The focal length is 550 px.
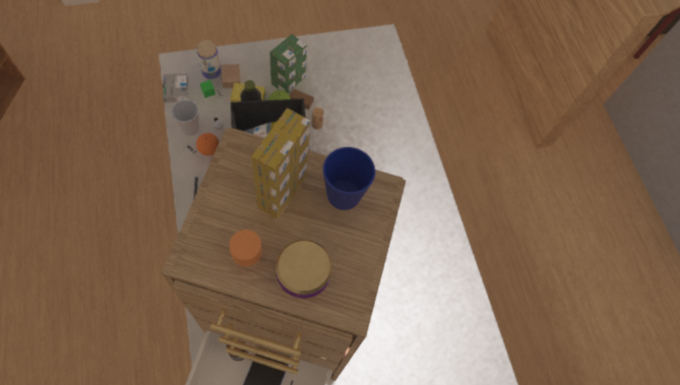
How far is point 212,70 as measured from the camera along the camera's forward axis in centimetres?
166.0

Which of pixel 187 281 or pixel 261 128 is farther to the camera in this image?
pixel 261 128

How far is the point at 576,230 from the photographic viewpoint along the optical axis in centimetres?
236.5

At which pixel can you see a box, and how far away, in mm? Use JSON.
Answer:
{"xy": [174, 87], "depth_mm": 1648}

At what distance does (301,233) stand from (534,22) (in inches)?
74.28

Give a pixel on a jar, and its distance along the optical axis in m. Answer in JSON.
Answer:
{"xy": [209, 59], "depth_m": 1.612}

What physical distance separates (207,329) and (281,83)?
0.820 m

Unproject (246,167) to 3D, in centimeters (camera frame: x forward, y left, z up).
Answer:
(92.2, 15.9, 4.3)

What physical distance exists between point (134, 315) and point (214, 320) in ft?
3.951

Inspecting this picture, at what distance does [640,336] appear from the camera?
219.3 centimetres

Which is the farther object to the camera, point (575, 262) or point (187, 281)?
point (575, 262)

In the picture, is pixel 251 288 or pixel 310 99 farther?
pixel 310 99

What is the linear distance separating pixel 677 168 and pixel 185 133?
1959 millimetres

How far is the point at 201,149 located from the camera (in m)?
1.546

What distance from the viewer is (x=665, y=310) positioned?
88.50 inches

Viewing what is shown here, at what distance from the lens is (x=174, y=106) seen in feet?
5.074

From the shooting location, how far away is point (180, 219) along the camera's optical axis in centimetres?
150.2

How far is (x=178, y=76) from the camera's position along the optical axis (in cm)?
166.5

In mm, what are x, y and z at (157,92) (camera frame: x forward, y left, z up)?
(2476, 834, 454)
